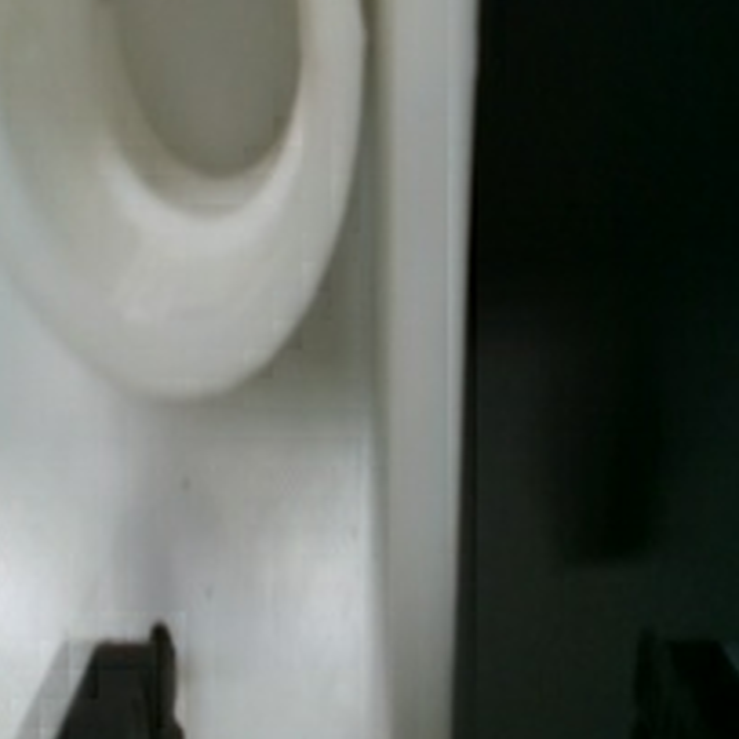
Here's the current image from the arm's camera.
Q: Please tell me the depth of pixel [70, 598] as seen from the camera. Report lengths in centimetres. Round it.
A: 10
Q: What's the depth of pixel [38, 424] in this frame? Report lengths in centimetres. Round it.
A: 10
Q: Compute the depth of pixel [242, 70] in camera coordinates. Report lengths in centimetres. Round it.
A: 9
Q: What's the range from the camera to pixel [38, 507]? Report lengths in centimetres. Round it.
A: 10
